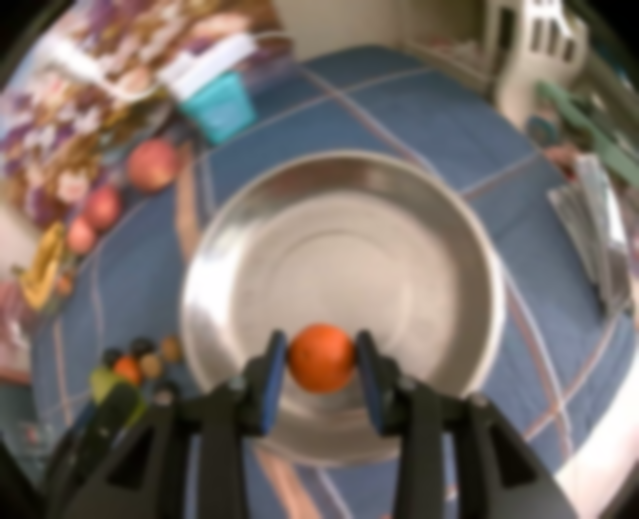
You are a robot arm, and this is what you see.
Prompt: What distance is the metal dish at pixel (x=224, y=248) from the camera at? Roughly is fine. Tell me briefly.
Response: Looks like 8 inches.

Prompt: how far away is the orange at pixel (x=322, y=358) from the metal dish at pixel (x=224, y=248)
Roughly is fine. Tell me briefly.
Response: Roughly 5 inches.

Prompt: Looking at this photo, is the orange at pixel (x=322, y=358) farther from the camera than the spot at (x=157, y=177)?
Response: no

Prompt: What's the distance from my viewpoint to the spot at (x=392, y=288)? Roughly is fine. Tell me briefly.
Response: Its depth is about 7 inches.

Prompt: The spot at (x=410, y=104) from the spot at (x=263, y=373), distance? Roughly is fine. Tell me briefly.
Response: Just about 12 inches.

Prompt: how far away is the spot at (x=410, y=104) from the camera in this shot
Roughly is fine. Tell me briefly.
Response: Close to 9 inches.

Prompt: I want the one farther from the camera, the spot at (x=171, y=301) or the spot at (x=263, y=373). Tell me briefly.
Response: That's the spot at (x=171, y=301).

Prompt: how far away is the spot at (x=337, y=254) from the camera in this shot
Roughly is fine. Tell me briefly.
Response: Roughly 8 inches.

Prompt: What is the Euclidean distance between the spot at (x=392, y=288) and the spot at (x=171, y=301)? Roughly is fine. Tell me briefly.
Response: I'd say 8 inches.

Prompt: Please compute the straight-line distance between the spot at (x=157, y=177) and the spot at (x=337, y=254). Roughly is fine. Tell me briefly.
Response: approx 10 inches

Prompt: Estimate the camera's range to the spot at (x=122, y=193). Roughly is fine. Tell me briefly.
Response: Looks like 12 inches.

